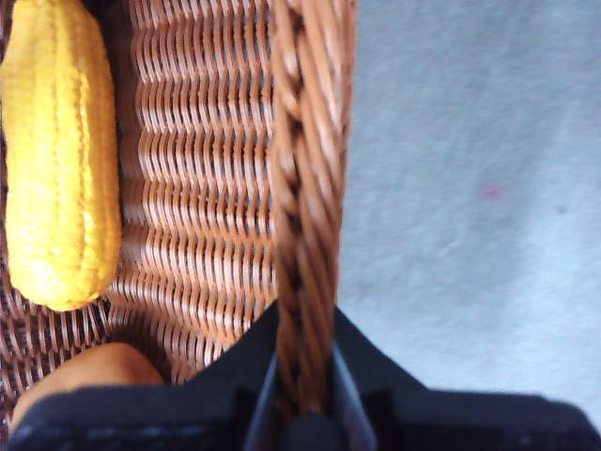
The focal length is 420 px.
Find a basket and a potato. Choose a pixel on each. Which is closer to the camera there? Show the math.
Basket: pixel (305, 169), depth ≈ 9.0 cm
Potato: pixel (84, 375), depth ≈ 20.1 cm
Comparison: 9.0 < 20.1
Closer to the camera: basket
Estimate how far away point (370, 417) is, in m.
0.061
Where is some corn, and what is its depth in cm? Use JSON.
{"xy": [58, 155], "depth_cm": 18.9}
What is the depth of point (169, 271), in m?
0.202
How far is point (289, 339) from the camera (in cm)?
9.5
